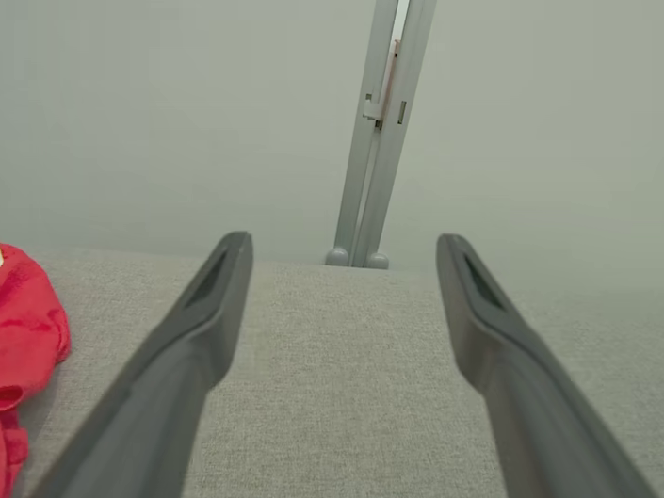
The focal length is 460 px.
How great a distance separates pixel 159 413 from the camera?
0.066m

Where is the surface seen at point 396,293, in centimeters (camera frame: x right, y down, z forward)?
(6.3, 4.2, 44.7)

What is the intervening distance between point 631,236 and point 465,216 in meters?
0.342

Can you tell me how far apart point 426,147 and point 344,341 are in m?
0.457

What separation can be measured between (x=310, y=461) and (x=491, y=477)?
0.104m

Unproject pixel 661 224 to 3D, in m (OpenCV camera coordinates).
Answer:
(0.623, -0.046, 0.857)

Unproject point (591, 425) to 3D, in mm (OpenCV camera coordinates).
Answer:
(36, 25, 65)

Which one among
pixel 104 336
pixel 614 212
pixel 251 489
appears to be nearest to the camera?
pixel 251 489

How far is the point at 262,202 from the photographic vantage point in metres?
0.739

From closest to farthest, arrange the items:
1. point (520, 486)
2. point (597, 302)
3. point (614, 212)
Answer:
point (520, 486)
point (597, 302)
point (614, 212)

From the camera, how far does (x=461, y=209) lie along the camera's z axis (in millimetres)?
786

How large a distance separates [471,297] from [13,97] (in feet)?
2.427

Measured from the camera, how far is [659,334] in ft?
1.485

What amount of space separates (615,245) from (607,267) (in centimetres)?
4.9

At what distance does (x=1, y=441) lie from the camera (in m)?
0.215

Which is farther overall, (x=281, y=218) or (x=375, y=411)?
(x=281, y=218)

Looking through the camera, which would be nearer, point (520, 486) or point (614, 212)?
point (520, 486)

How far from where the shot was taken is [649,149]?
780 mm

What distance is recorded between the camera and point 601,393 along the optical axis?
0.351 metres

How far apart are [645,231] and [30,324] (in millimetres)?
970

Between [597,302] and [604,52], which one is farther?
[604,52]

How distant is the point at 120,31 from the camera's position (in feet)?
1.960

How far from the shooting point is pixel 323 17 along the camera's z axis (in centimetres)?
62.4
